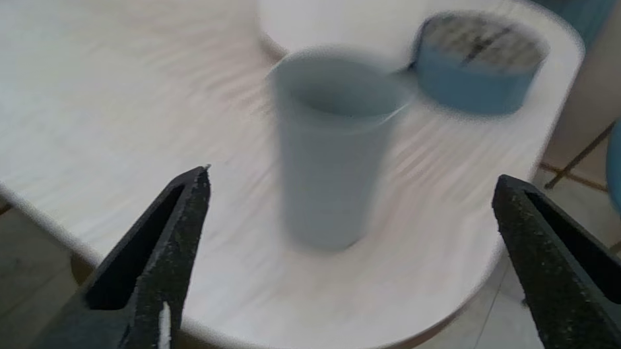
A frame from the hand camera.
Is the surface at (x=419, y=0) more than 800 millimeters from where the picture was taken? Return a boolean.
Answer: false
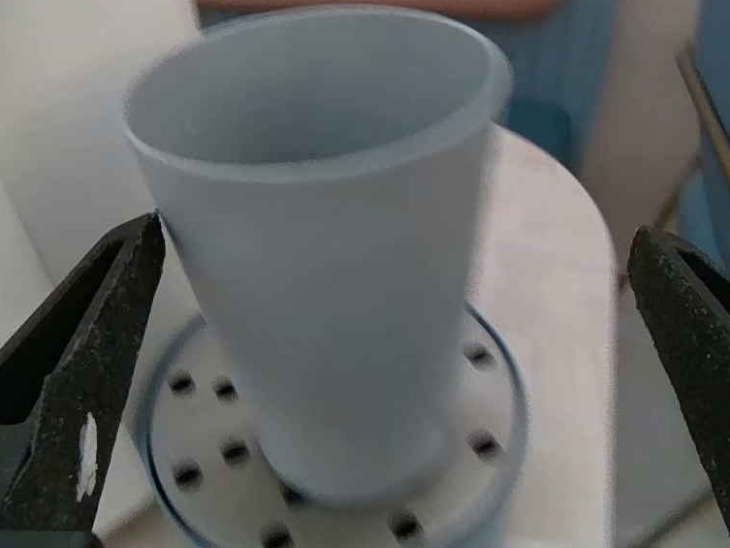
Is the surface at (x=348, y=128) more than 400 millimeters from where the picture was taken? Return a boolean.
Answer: false
